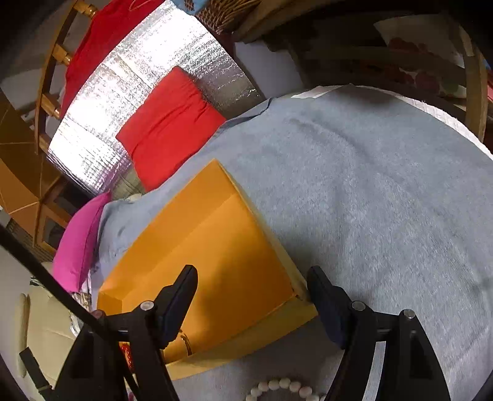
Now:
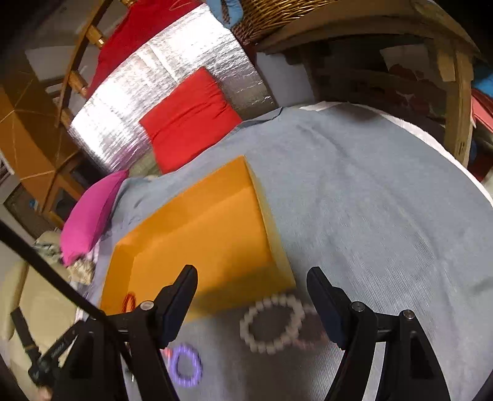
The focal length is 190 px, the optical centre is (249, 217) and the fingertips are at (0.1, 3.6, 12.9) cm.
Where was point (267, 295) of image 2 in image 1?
[273, 382]
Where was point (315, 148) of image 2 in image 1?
[318, 146]
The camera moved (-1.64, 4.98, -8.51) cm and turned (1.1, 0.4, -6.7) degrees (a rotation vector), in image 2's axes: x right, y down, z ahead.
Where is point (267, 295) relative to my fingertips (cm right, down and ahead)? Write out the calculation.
Match in image 1: (273, 382)
Lens distortion: too large to triangulate
Estimated depth ≈ 18.9 cm
Right of the camera ≈ 1.9 cm
Down from the camera ≈ 8.3 cm
Offset = (right, down, depth) − fingertips = (1.9, 8.3, 18.9) − (0.1, 3.6, 12.9) = (1.8, 4.7, 6.0) cm
Between the fingers? no
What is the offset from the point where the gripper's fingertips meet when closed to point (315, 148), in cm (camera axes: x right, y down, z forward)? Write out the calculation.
Match in image 1: (318, 146)
Lens distortion: too large to triangulate
Estimated depth ≈ 30.0 cm
Right of the camera ≈ 11.4 cm
Down from the camera ≈ -11.9 cm
Offset = (right, down, depth) − fingertips = (11.4, -11.9, 30.0) − (0.1, 3.6, 12.9) = (11.3, -15.5, 17.1) cm
Between the fingers? no
